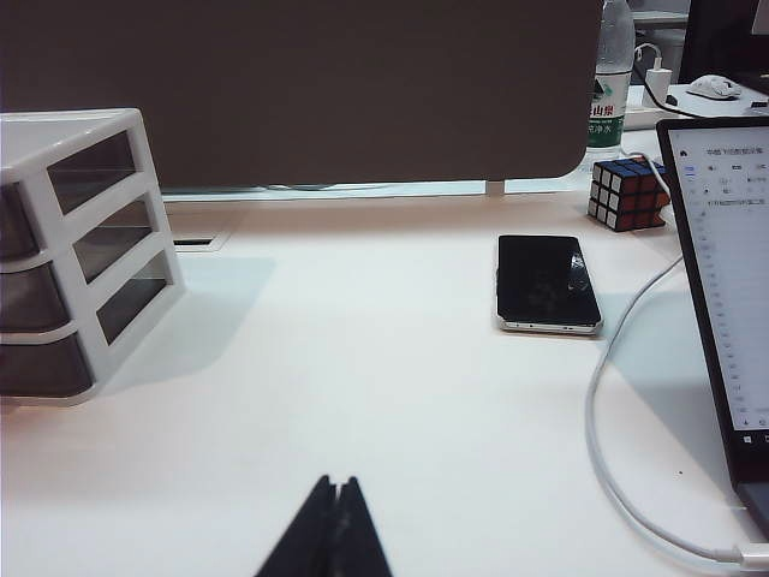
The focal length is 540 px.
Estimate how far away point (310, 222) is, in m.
0.617
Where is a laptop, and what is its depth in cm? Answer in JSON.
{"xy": [722, 299], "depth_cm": 28.1}
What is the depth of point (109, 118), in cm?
39.0
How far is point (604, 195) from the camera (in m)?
0.564
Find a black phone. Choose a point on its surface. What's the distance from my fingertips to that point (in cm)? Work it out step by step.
Where the fingertips would meet: at (340, 499), depth ≈ 9.6 cm
Black phone: at (547, 281), depth ≈ 45.3 cm
Forward = object depth − fingertip depth = 45.3 − 9.6 = 35.7 cm
Right of the fingertips ≈ 13.8 cm
Down from the fingertips ≈ -4.1 cm
Distance = √(forward² + right² + down²) = √(35.7² + 13.8² + (-4.1)²) = 38.5 cm
